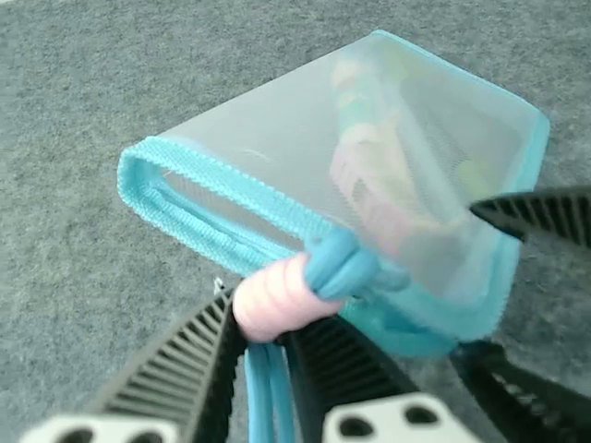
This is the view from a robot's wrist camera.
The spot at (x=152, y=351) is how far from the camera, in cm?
9.4 centimetres
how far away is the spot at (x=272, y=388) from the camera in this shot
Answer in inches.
4.6 inches
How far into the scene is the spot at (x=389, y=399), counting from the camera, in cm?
7.9 centimetres
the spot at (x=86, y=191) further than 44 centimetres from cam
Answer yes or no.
No
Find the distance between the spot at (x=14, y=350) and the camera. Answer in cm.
22.0 centimetres
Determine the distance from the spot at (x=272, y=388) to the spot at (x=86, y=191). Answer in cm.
18.8 centimetres
